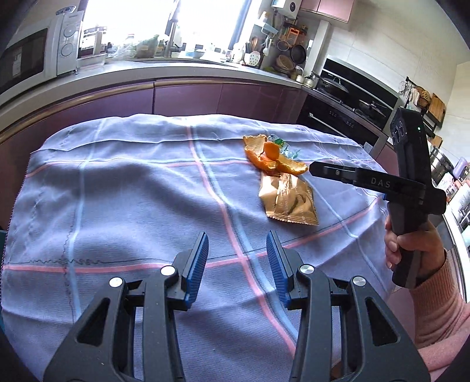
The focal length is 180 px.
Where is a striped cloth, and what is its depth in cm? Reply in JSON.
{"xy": [115, 195], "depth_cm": 16.9}
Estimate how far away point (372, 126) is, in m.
1.162
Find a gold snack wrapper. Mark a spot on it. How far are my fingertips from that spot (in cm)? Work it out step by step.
Where the fingertips would meet: pixel (236, 236), depth ≈ 13.1 cm
Gold snack wrapper: pixel (286, 197), depth ≈ 22.3 cm
Forward = object depth - fingertip depth = 22.3 - 13.1 = 9.2 cm
Right of the fingertips ≈ 6.3 cm
Down from the fingertips ≈ -2.6 cm
Distance = sqrt(forward^2 + right^2 + down^2) = sqrt(9.2^2 + 6.3^2 + (-2.6)^2) = 11.4 cm
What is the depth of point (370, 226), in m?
0.244
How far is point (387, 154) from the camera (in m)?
1.179
